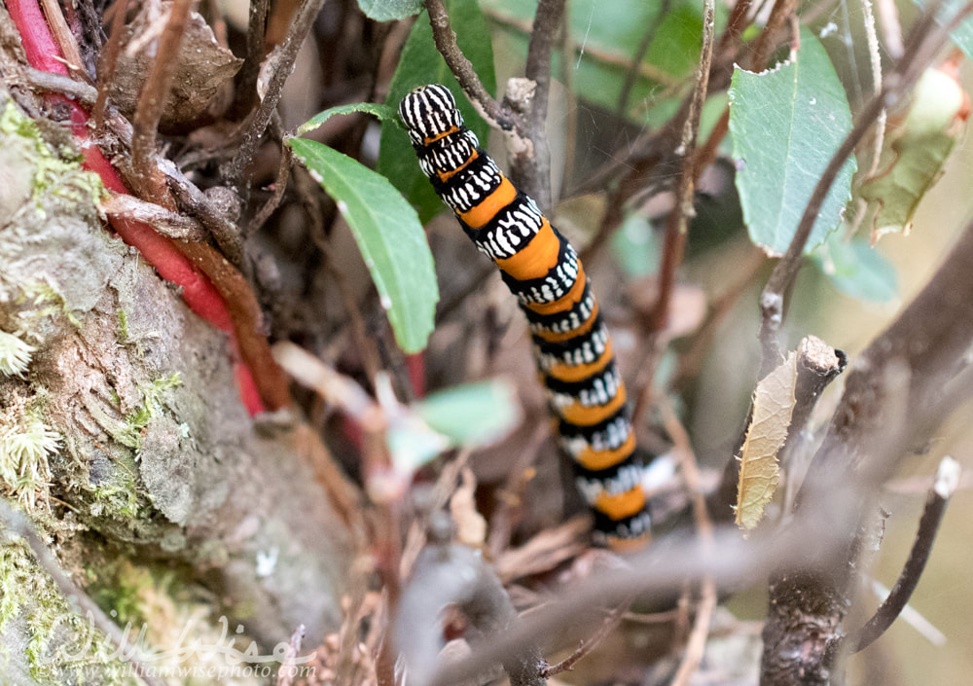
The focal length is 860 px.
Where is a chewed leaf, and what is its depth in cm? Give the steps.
Pixel: (790, 146)
Edges: (782, 253), (802, 31)
Size in the image = √((802 − 782)² + (253 − 31)²) = 223 px
Actual size ≈ 2.0 cm
Distance = focal length × actual size ÷ size in the image = 860 × 2.0 ÷ 223 = 7.7 cm
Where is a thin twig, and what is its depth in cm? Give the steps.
Pixel: (915, 557)
Edges: (856, 652), (957, 463)
Size in the image = √((957 − 856)² + (652 − 463)²) = 214 px
Actual size ≈ 2.0 cm
Distance = focal length × actual size ÷ size in the image = 860 × 2.0 ÷ 214 = 8.0 cm
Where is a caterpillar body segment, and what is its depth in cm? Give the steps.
Pixel: (543, 306)
Edges: (434, 85), (648, 536)
Size in the image = √((648 − 434)² + (536 − 85)²) = 499 px
Actual size ≈ 5.4 cm
Distance = focal length × actual size ÷ size in the image = 860 × 5.4 ÷ 499 = 9.3 cm
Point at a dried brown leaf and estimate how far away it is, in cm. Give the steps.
Pixel: (766, 442)
Edges: (744, 527), (791, 352)
Size in the image = √((791 − 744)² + (527 − 352)²) = 181 px
Actual size ≈ 1.8 cm
Distance = focal length × actual size ÷ size in the image = 860 × 1.8 ÷ 181 = 8.6 cm
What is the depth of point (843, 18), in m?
0.087
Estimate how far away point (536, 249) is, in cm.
8.6
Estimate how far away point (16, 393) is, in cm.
7.5
